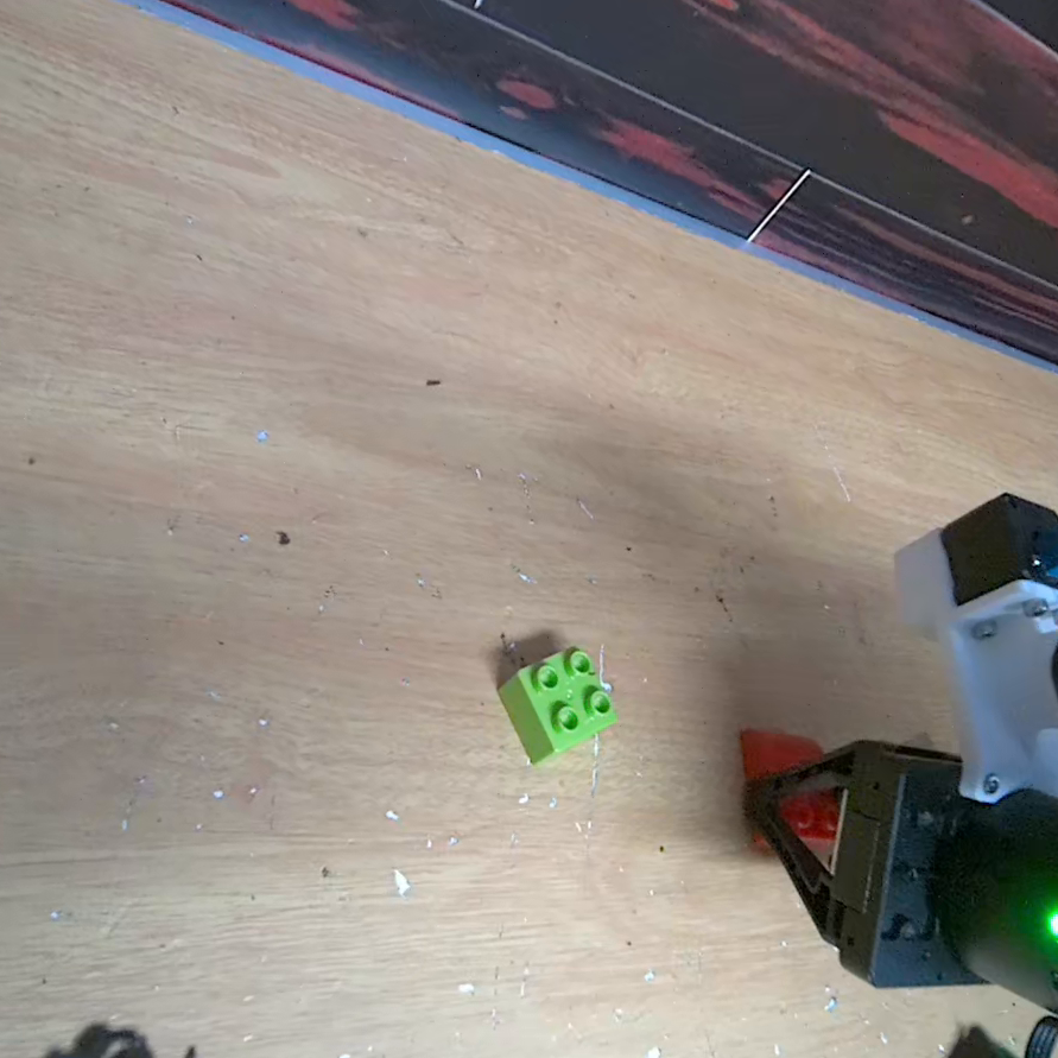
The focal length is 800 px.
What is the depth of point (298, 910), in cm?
25.1
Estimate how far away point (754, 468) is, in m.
0.438
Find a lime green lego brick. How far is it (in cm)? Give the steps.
Position in the image: (557, 696)
Opposite edges: (513, 724), (601, 682)
Size in pixels = √((601 − 513)² + (724 − 682)²) = 98 px
True size ≈ 3.7 cm
Distance = focal length × true size ÷ size in pixels = 800 × 3.7 ÷ 98 = 30.2 cm
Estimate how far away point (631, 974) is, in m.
0.293
